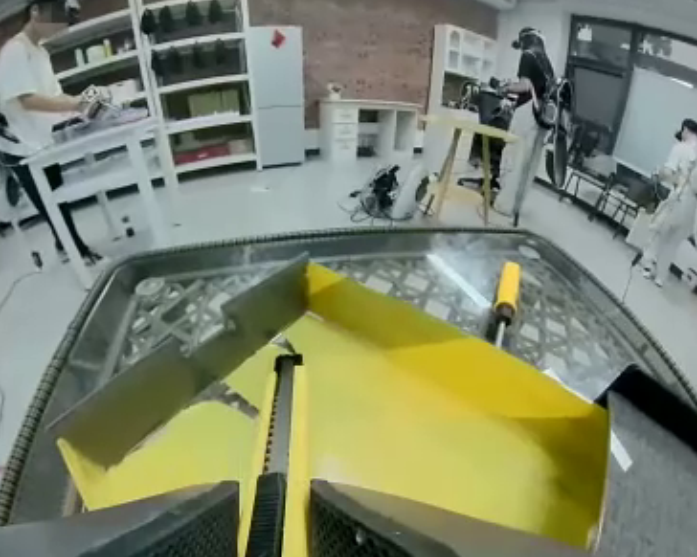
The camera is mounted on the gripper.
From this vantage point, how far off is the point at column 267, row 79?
2.801 m

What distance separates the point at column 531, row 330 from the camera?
0.277 m

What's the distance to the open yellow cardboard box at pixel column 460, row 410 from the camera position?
0.175 m

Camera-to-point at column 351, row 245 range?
0.363 m

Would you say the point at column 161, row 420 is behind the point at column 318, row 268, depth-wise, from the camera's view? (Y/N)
N

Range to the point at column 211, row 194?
2.550 m

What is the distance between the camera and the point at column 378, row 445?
0.151 m

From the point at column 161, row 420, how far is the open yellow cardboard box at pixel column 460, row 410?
0.193 m

